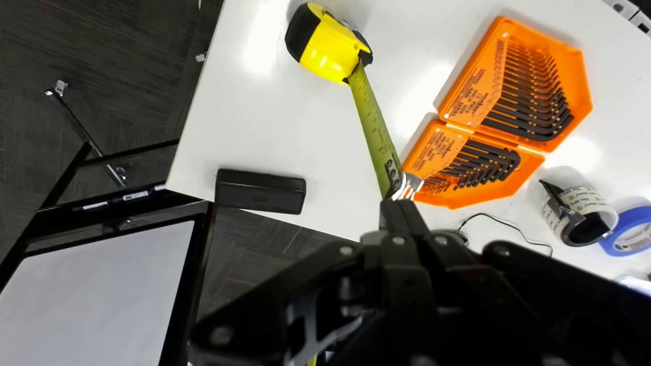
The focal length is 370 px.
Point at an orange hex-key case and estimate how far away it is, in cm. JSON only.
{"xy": [574, 75], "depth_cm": 45.4}
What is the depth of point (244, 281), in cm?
232.6
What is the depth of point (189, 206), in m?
1.125
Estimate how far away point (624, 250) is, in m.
0.684
